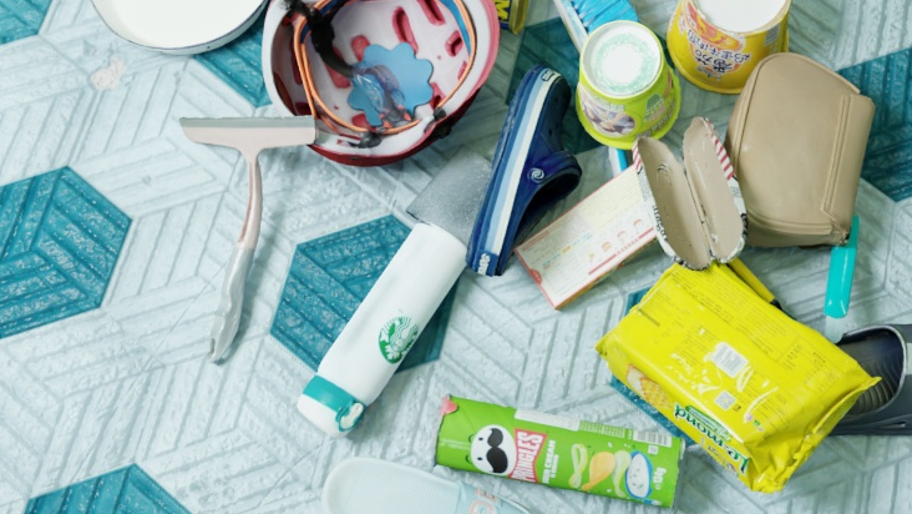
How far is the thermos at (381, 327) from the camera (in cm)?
112.8
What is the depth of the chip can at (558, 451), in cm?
109.2
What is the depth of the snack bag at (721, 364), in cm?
109.4
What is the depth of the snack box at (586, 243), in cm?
117.2
